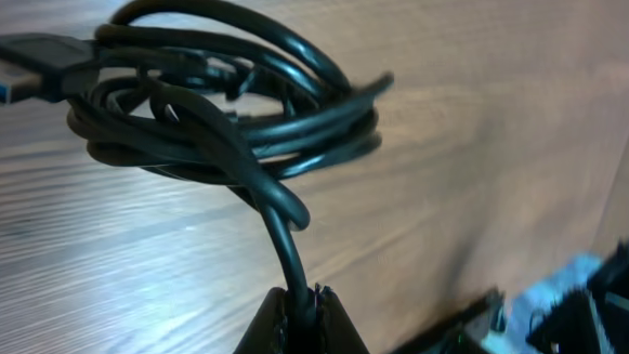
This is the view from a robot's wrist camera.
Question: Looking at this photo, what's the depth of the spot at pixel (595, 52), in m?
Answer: roughly 0.557 m

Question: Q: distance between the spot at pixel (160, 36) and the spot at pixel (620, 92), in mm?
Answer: roughly 830 mm

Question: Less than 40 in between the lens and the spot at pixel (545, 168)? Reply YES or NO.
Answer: YES

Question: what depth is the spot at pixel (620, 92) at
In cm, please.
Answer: roughly 65.9 cm

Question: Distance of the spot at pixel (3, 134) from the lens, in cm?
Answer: roughly 19.9 cm

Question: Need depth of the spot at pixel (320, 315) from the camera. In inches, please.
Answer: roughly 3.1 in

